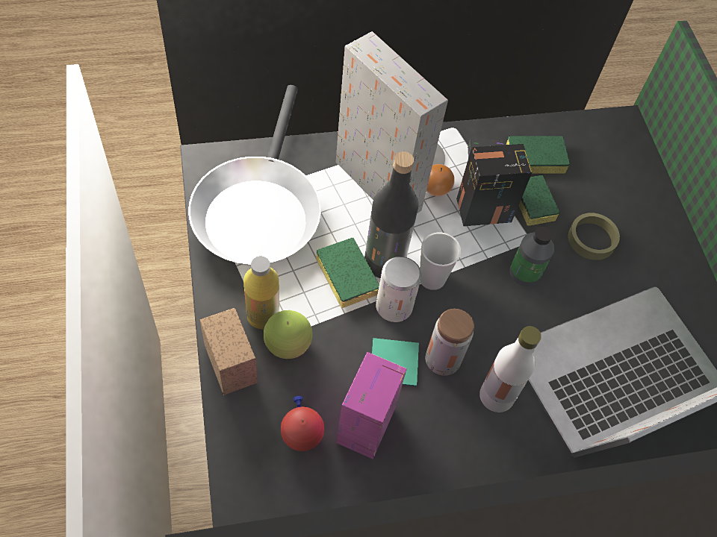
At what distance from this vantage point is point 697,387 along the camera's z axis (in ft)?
4.726

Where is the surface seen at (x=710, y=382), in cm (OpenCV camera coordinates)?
(61.0, 19.7, 144.9)

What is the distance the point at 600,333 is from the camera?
4.863 ft

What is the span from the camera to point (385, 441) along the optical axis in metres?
1.364

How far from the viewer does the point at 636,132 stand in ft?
5.741

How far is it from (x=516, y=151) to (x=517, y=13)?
0.438 metres

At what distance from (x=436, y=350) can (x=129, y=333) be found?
2.258 feet

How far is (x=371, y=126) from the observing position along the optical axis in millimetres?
1459

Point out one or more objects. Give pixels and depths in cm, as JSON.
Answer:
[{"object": "bottle", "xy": [261, 292], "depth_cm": 134.6}, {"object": "can", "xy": [398, 289], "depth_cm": 137.4}]

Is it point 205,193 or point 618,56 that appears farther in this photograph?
point 618,56

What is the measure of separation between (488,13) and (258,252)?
0.719 meters

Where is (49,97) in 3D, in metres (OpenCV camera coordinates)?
(-1.029, -0.571, 2.787)

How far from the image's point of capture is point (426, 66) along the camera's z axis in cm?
186.0

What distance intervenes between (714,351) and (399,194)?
65.0 cm

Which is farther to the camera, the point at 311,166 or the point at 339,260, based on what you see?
the point at 311,166

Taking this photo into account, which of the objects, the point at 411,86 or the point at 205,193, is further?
the point at 205,193

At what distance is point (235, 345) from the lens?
4.344 ft

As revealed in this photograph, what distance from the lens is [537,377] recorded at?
1.429m
